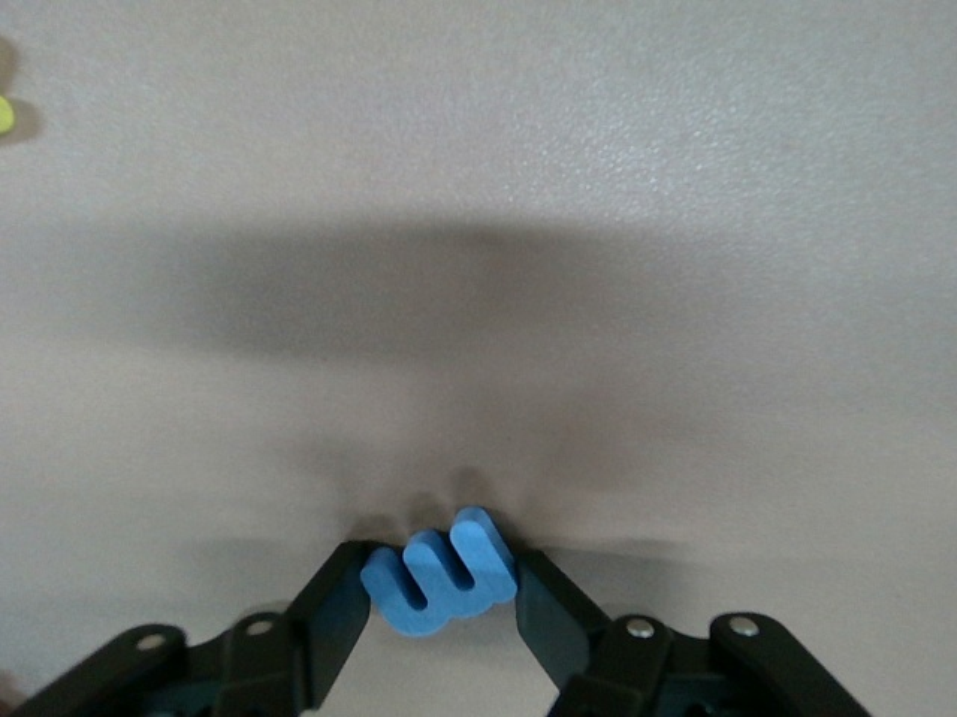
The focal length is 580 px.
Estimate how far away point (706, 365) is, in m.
0.13
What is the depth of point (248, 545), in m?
0.15
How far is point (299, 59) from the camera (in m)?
0.12
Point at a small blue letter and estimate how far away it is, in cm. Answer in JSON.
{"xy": [443, 575], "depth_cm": 14.1}
